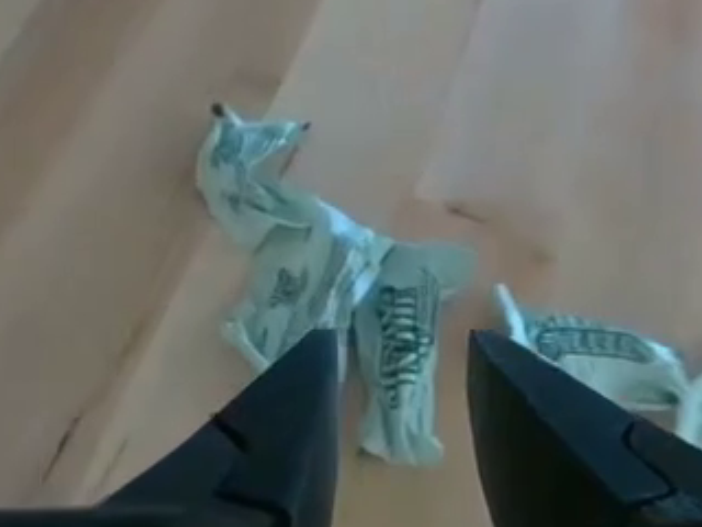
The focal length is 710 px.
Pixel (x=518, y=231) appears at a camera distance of 7.7 inches.
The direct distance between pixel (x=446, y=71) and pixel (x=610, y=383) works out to 4.0 inches.
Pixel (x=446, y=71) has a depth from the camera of 8.5 inches.
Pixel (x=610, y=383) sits 6.9 inches from the camera.
